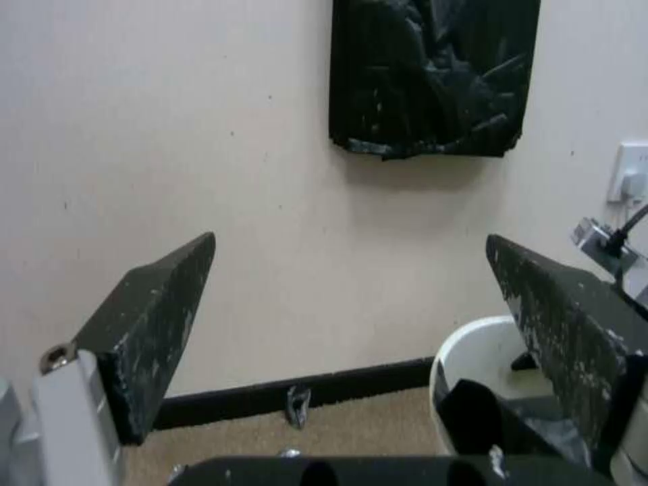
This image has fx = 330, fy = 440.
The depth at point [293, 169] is 54.5cm.
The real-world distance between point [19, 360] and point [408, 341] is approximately 72.1cm.
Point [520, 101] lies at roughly 51.2cm from the camera.
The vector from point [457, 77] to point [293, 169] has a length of 27.1cm.
